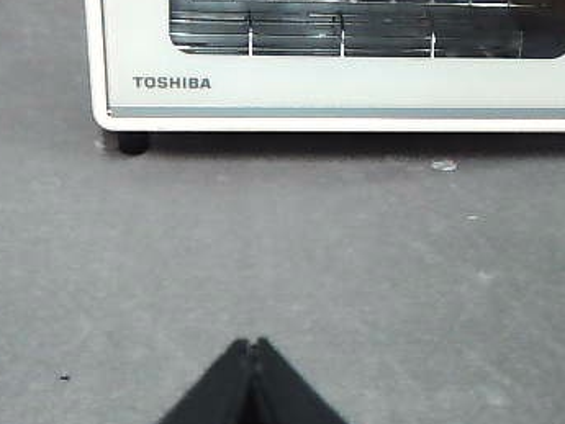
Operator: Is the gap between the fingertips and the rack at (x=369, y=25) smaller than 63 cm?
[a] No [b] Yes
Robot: b
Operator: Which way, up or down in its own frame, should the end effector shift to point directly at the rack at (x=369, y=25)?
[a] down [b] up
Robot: b
